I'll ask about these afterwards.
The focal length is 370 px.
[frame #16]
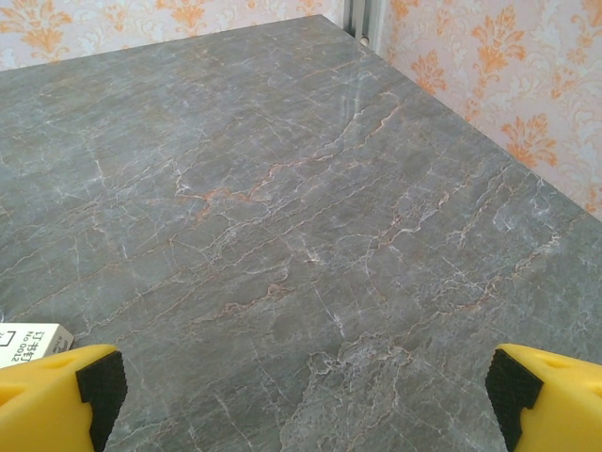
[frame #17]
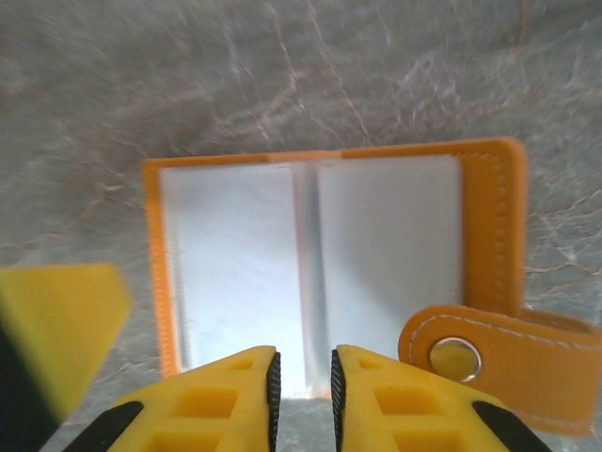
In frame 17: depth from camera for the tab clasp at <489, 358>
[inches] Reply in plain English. Close to 3.3 inches.
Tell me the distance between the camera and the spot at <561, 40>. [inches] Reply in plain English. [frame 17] The spot at <561, 40> sits about 4.6 inches away.
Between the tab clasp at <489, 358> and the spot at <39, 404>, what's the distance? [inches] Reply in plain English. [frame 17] Straight line: 3.8 inches.
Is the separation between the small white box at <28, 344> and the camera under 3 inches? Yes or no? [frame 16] no
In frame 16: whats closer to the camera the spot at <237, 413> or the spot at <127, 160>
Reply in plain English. The spot at <237, 413> is closest.
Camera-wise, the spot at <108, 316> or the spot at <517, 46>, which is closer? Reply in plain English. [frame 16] Looks like the spot at <108, 316>.
